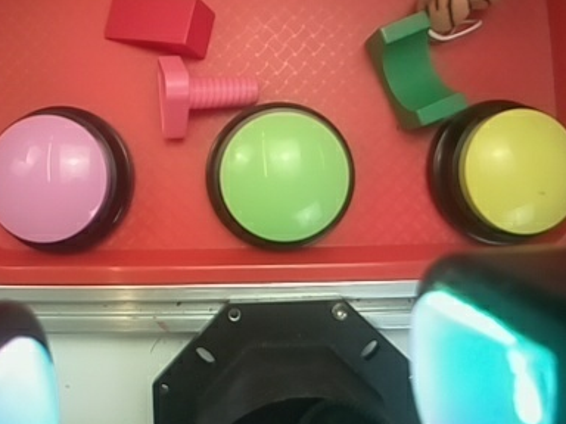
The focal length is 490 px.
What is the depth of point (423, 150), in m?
0.304
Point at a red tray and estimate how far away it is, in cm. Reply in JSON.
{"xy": [18, 47], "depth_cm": 30.8}
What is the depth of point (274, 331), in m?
0.283
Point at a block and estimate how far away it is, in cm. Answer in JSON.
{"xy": [165, 22], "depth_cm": 29.3}
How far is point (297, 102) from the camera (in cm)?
30.4
